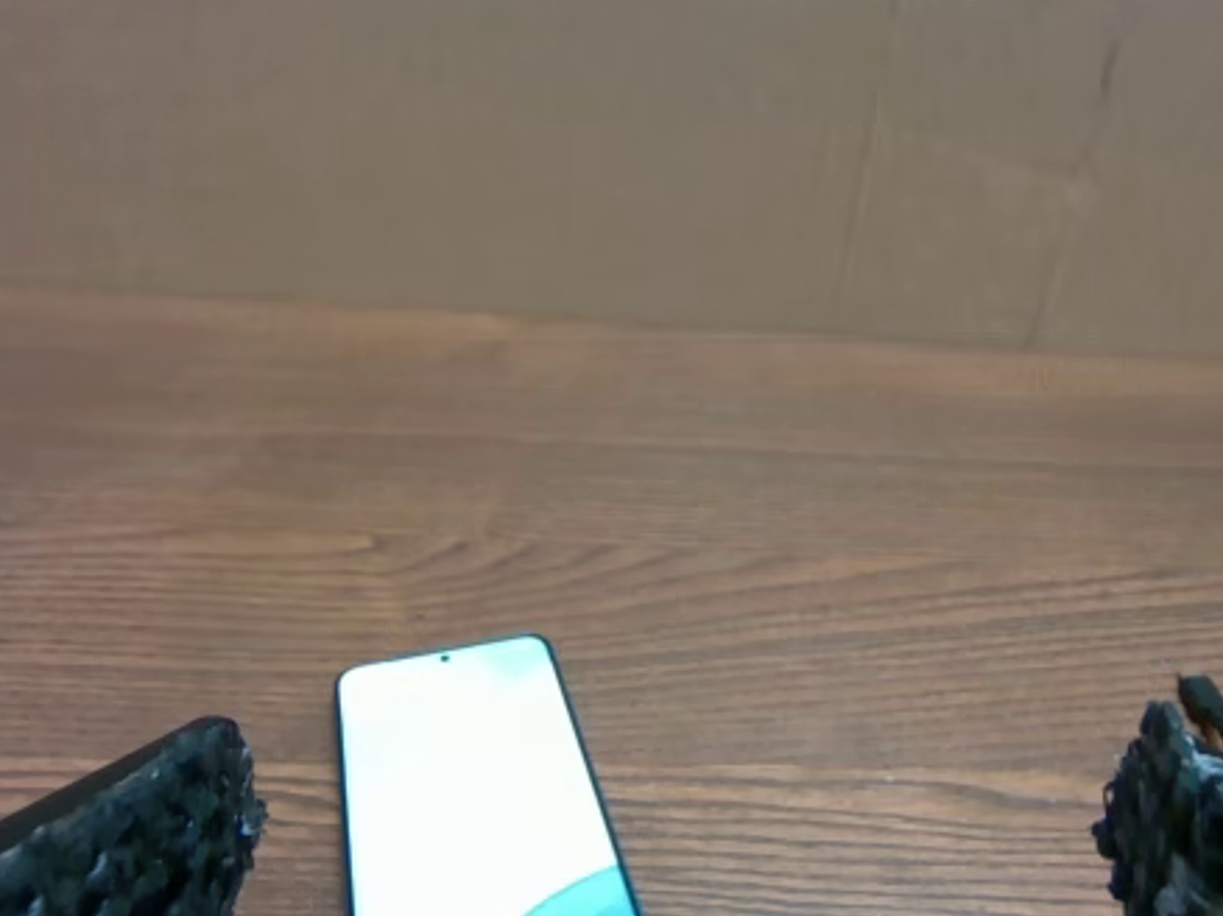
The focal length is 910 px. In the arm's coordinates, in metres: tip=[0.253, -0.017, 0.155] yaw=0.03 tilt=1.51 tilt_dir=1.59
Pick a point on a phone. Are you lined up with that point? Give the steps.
Phone: pixel (484, 855)
Spot straight below the gripper: below the picture
Gap right in the picture ≈ -0.043 m
Gap up in the picture ≈ 0.099 m
Picture right, in the arm's axes = (cos(yaw), sin(yaw)) = (cos(0.03), sin(0.03)) = (1.000, 0.030)
Picture up, in the arm's axes = (-sin(yaw), cos(yaw)) = (-0.030, 1.000)
Move = gap right × picture right + gap up × picture up = -0.043 × (1.000, 0.030) + 0.099 × (-0.030, 1.000) = (-0.046, 0.098) m
New position = tip + move = (0.253, -0.017) + (-0.046, 0.098) = (0.207, 0.081) m
Length of the move = √((-0.046)² + 0.098²) = 0.108 m
Lined up (within 0.02 m)? 0.108 ≥ 0.02, so no
